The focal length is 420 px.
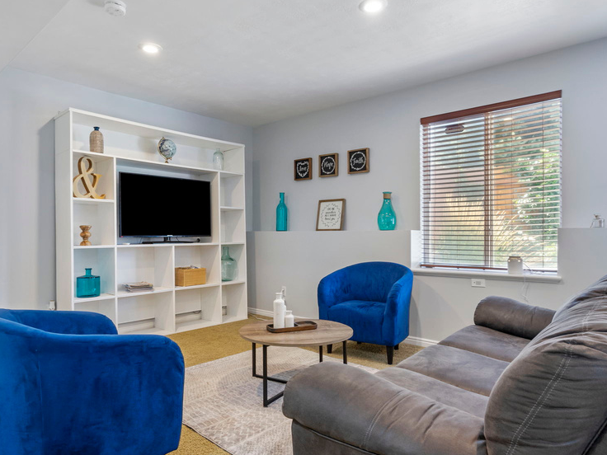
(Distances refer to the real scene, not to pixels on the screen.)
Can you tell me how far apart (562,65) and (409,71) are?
1181 mm

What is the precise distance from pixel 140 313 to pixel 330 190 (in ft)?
8.23

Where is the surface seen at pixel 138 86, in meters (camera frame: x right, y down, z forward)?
(-1.64, -1.39, 4.13)

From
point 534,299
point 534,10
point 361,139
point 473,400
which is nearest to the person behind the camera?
point 473,400

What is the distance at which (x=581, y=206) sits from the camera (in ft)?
11.0

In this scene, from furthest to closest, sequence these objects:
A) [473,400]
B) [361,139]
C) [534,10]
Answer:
[361,139], [534,10], [473,400]

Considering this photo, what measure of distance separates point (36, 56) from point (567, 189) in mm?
4405

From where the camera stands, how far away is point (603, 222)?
3.19 m

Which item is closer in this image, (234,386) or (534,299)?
(234,386)

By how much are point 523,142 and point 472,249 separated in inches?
40.1

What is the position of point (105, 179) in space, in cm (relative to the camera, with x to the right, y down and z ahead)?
(-194, -47, 403)

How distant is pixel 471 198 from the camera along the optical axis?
13.0ft

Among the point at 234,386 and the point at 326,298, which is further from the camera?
the point at 326,298

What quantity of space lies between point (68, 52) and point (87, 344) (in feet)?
9.37

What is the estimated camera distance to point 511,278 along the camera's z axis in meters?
3.52

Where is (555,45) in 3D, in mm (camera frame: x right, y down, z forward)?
(1959, -1417, 3390)

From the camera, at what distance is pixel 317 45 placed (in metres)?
3.30

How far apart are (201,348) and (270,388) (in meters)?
1.23

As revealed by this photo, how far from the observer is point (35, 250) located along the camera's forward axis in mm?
3696

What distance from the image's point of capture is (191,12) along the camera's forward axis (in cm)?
276

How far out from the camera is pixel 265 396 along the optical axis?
2.53m

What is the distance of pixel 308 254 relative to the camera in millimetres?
4803

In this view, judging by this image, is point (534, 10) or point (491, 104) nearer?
point (534, 10)
